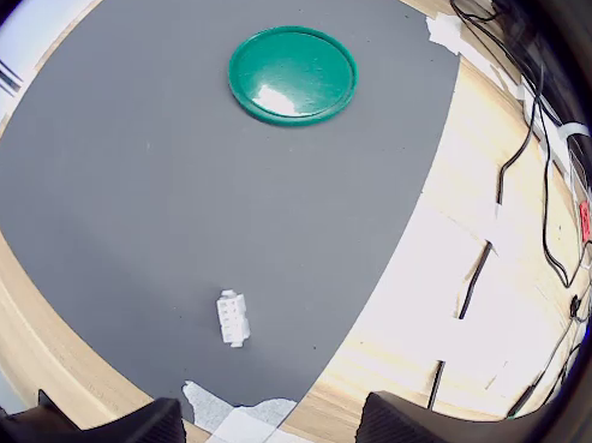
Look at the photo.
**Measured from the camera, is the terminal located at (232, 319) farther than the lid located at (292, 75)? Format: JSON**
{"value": false}

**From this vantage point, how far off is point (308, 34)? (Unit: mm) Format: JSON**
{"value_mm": 210}

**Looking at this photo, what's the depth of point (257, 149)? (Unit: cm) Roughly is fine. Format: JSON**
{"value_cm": 20}

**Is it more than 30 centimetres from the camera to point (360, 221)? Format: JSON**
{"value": false}

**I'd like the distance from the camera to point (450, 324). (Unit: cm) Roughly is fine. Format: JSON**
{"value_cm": 19}

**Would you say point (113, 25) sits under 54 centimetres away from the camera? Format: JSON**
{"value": true}

